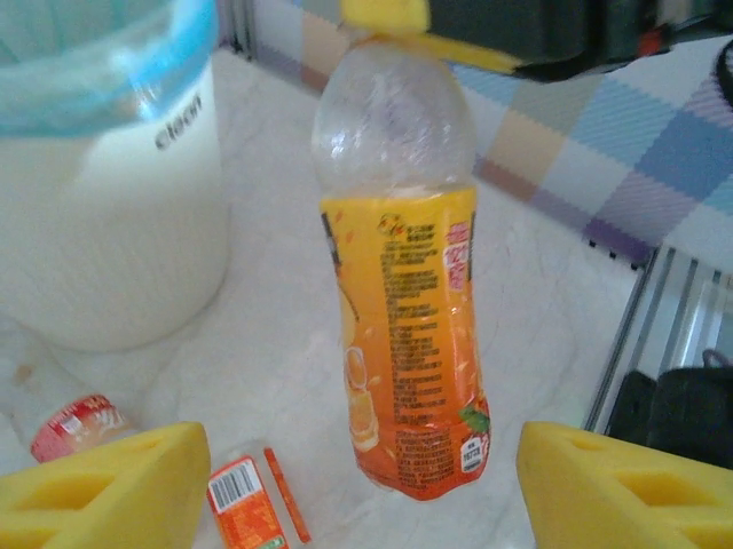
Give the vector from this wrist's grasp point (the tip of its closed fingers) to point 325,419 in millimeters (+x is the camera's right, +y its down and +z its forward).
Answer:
(-33, 98, 326)

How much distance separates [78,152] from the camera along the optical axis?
230mm

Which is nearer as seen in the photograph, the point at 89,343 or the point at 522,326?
the point at 89,343

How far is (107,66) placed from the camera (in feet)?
0.692

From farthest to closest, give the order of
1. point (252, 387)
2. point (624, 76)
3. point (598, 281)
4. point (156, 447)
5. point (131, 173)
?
point (598, 281), point (624, 76), point (252, 387), point (131, 173), point (156, 447)

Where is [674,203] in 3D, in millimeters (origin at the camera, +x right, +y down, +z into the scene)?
(391, -91, 554)

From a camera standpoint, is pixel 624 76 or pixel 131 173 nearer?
pixel 131 173

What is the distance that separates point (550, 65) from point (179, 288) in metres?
0.345

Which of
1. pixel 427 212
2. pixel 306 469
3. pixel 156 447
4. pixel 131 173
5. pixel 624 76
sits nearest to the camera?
pixel 156 447

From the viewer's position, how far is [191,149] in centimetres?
30.9

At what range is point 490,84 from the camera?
1.938 feet

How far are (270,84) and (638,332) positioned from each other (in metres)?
0.608

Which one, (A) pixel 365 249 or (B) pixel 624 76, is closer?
(A) pixel 365 249

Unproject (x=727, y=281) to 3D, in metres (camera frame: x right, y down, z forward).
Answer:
(0.470, 0.008, 0.568)

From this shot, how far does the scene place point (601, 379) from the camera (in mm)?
474

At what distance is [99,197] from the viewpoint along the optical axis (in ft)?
0.863

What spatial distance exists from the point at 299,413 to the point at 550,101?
47.7 cm

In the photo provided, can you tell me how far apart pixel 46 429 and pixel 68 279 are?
0.389 ft

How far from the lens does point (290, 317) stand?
473mm

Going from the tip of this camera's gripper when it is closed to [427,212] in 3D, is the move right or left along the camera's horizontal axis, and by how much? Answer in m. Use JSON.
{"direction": "right", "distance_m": 0.023}

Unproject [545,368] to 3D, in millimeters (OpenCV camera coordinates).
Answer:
(196, 98, 472)

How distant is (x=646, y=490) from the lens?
0.070 metres

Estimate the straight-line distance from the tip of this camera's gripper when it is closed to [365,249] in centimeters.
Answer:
8.3

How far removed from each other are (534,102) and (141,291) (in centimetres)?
50.9

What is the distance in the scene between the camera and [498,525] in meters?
0.384

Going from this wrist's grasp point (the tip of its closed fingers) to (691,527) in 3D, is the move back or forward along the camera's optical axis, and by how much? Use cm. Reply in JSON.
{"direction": "back", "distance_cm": 3.7}

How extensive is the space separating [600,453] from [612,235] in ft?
2.122
